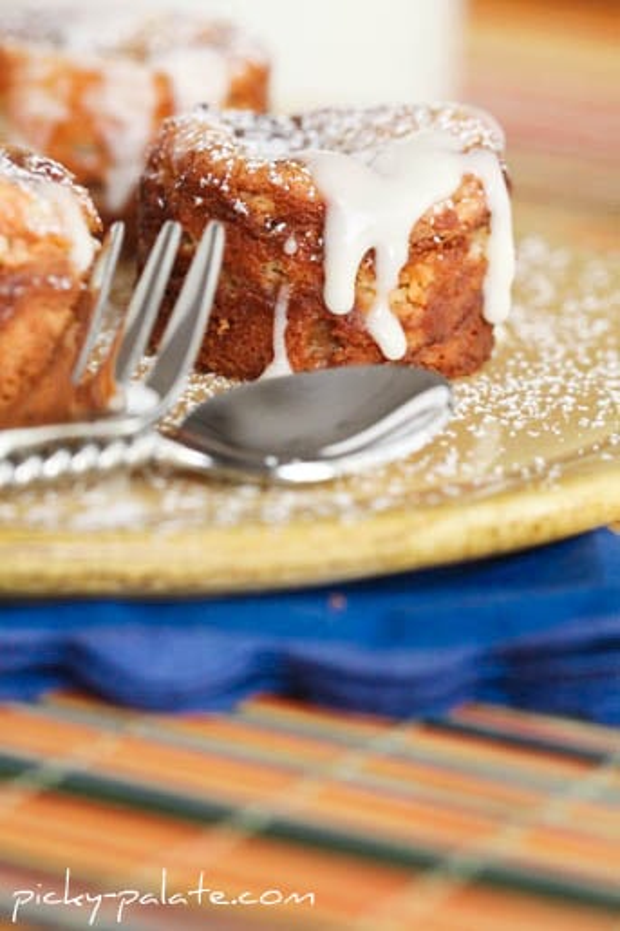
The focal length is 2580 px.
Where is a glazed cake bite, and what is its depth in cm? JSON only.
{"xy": [342, 235], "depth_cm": 43.7}
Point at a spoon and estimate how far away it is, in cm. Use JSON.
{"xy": [313, 423], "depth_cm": 39.9}
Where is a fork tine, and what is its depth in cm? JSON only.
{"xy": [188, 319], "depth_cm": 41.2}
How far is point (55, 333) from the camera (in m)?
0.411
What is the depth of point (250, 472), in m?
0.389
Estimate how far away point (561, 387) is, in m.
0.456
